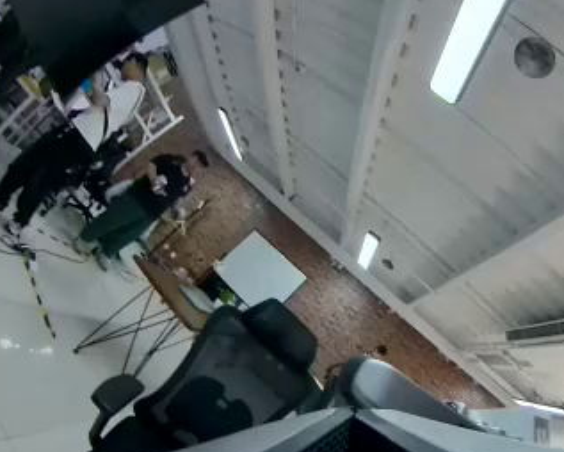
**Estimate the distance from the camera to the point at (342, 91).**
8.7 feet.

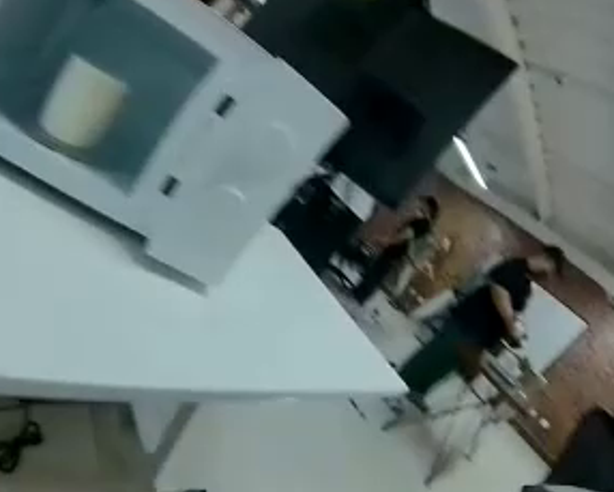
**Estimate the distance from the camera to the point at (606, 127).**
6.9 feet.

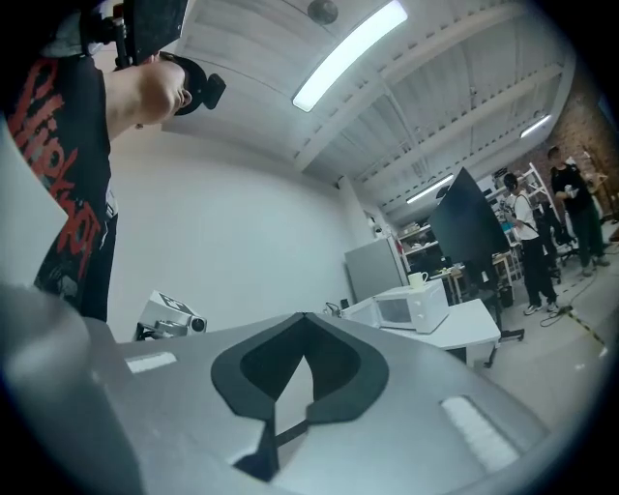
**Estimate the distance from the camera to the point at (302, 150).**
6.0 feet.

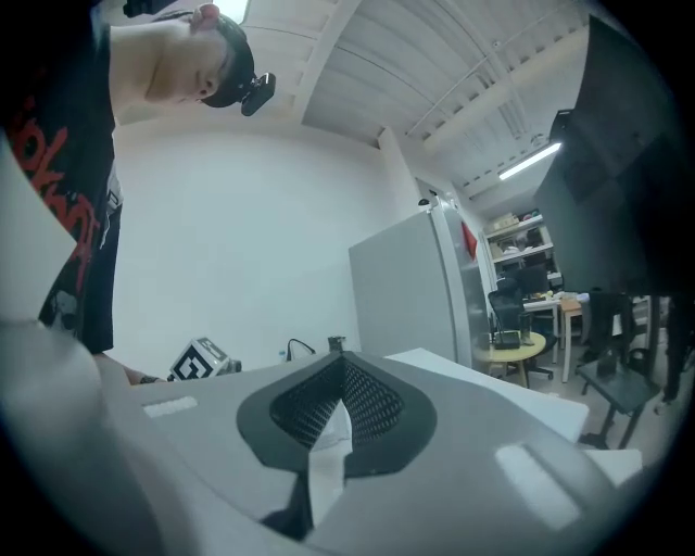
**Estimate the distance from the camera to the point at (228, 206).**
2.7 feet.

